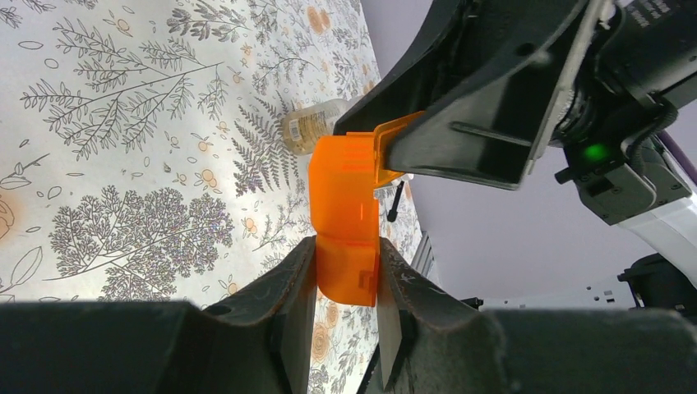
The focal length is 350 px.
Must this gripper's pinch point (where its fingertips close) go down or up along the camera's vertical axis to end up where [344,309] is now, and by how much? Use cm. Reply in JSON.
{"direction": "down", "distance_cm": 12.1}

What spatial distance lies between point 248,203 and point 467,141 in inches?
8.74

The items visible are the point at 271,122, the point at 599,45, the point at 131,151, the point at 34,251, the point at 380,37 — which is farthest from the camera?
the point at 380,37

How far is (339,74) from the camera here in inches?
22.00

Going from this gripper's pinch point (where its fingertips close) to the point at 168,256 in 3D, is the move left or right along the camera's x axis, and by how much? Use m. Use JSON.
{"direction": "left", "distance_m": 0.125}

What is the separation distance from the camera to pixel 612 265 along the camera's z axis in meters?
0.763

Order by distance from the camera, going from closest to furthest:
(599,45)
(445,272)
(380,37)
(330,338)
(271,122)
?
(599,45) < (271,122) < (330,338) < (380,37) < (445,272)

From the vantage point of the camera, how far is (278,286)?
90 millimetres

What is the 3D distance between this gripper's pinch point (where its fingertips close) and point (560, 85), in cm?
12.3

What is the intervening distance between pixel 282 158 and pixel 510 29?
268 mm

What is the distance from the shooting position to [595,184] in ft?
0.828

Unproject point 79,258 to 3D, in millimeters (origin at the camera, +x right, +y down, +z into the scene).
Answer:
(-152, 33, 196)

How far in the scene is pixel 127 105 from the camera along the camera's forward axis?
0.236 m

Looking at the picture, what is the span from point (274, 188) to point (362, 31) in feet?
1.529

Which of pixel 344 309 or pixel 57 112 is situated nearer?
pixel 57 112

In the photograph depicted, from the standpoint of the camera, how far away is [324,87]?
50.4 centimetres

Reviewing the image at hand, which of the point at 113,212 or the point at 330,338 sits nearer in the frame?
the point at 113,212

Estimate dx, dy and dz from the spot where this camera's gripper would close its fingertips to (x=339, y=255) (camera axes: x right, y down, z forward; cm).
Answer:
(-0.2, 0.0, -2.8)

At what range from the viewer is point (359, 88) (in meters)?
0.628

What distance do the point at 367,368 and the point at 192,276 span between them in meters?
0.324

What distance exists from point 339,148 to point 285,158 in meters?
0.279

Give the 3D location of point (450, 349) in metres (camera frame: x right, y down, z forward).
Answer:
(0.013, 0.019, 0.045)

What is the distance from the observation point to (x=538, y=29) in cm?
15.3

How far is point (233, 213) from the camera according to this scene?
12.12 inches

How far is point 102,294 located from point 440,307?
210 millimetres

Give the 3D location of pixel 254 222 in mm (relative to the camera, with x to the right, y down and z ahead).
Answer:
(-89, 21, 330)

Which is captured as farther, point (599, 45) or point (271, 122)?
point (271, 122)
